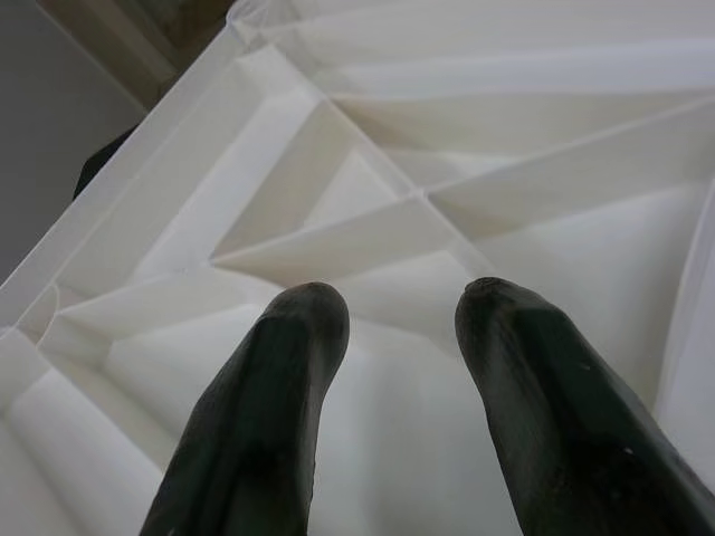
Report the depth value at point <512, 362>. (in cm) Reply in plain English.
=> It's about 7.1 centimeters away.
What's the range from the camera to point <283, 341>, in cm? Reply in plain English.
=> 7.0 centimeters.
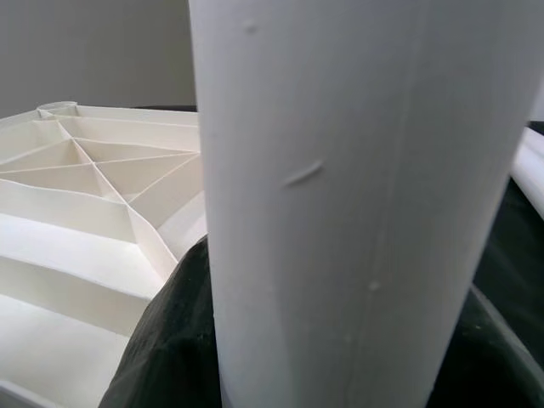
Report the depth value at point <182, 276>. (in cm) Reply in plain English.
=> It's about 6.8 centimeters away.
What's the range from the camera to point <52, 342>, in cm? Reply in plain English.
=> 16.8 centimeters.
